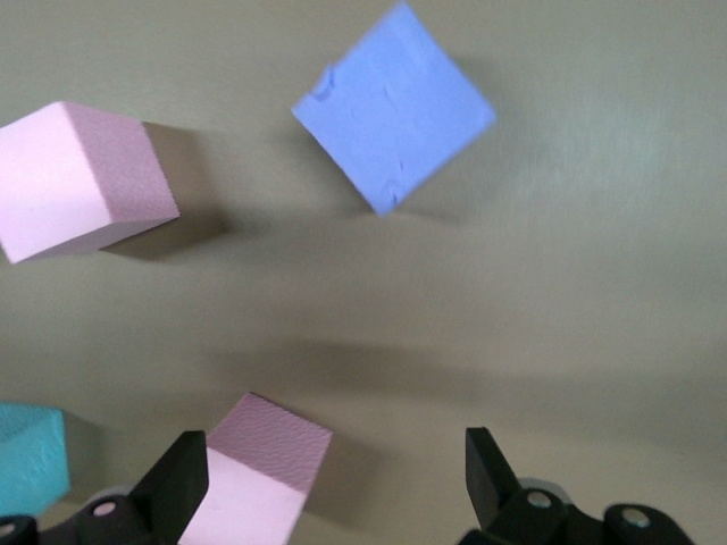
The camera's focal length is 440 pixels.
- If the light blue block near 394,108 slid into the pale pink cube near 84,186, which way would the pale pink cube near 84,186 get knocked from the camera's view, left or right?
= left
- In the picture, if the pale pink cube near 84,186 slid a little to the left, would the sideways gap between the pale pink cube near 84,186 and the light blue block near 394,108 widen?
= yes
